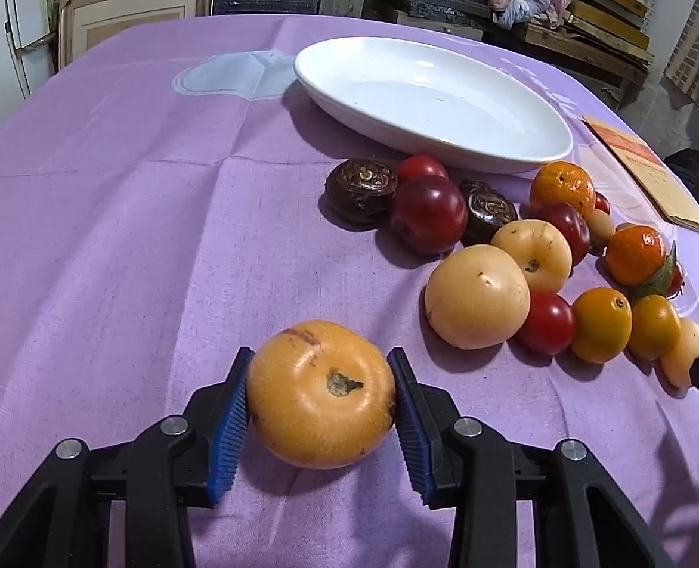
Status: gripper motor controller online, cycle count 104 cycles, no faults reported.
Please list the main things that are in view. In view are a black gripper holding a round yellow-orange fruit, an assortment of other round fruits, dark brown patterned objects, a white dish, an orange-tan booklet and a purple cloth.
Is the orange-yellow fruit located at [321, 394] nearer to the camera than the spot at pixel [280, 99], or the other way round? Tell me briefly. Going with the orange-yellow fruit located at [321, 394].
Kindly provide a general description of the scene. A black gripper with blue inner pads holds a round yellow-orange fruit above a surface covered with a purple cloth. A group of red, orange and yellow fruits, along with dark brown patterned objects, lies to the right, near an empty white dish. Furniture and assorted items are partly visible in the background.
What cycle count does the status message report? The status message reports a cycle count of 104 cycles.
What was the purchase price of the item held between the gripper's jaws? The photo cannot tell.
